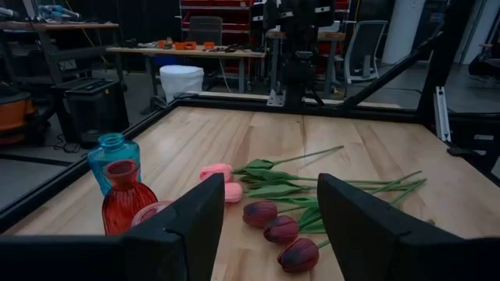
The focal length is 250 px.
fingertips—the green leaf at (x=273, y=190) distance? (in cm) ~30.4 centimeters
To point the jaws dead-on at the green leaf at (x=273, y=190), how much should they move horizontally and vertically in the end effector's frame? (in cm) 2.5 centimeters to the right, 15.6 centimeters down
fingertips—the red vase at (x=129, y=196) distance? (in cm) ~22.4 centimeters
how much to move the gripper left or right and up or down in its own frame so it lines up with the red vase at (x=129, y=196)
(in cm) 14.5 centimeters to the left, 9.4 centimeters down
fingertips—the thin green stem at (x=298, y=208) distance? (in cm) ~29.0 centimeters
